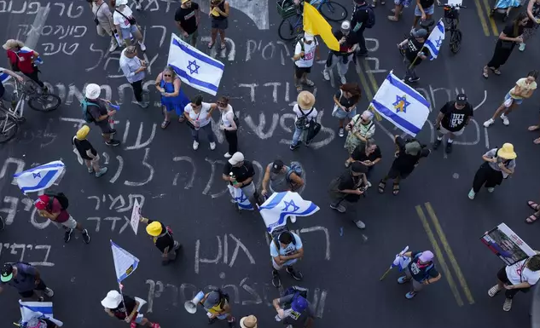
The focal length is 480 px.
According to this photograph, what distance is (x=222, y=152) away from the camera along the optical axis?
450 inches

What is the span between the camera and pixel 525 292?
9.07 metres

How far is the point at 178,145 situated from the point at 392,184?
16.9 feet

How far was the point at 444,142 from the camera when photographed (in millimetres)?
11436

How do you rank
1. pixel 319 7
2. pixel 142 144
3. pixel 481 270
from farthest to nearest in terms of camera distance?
pixel 319 7
pixel 142 144
pixel 481 270

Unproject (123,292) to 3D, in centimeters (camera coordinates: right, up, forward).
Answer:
(-295, -259, 959)

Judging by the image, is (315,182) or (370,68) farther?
(370,68)

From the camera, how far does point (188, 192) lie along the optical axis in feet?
35.5

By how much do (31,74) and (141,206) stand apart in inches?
174

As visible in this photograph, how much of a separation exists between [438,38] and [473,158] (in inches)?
115

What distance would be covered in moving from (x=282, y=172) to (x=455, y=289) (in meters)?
4.20

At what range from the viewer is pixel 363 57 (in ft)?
43.1

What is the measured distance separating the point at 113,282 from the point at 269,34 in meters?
7.94

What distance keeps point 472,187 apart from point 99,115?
8.51m

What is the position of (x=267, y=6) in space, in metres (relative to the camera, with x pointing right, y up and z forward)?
(-0.08, 4.73, 14.30)

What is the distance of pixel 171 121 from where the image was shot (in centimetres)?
1197

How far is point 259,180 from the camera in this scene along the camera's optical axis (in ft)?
35.9

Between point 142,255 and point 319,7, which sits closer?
point 142,255

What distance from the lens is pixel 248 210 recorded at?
10491mm

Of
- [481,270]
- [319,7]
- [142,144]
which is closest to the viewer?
[481,270]

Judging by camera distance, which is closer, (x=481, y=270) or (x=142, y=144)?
(x=481, y=270)

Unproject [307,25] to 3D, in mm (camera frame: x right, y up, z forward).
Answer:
(815, 3000, 10350)

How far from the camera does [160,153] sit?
37.4ft
